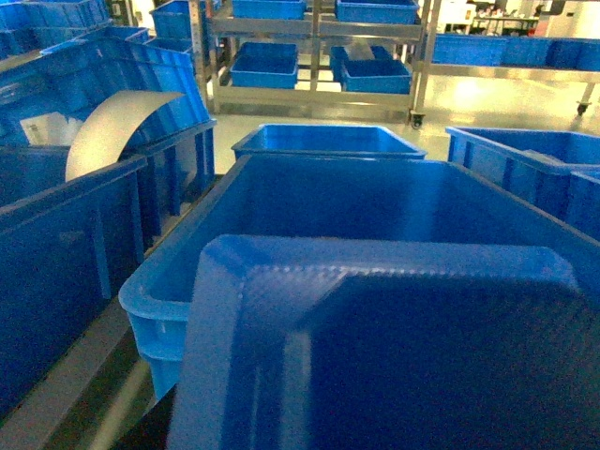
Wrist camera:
Input: Which one is closer up, the surface at 95,296 or the surface at 253,239?
Options: the surface at 253,239 | the surface at 95,296
Output: the surface at 253,239
Input: Which one is closer up, the surface at 382,330 or the surface at 286,428?
Options: the surface at 286,428 | the surface at 382,330
Output: the surface at 286,428
Input: Which one is closer up, the surface at 532,216 or the surface at 90,306?
Options: the surface at 90,306 | the surface at 532,216
Output: the surface at 532,216
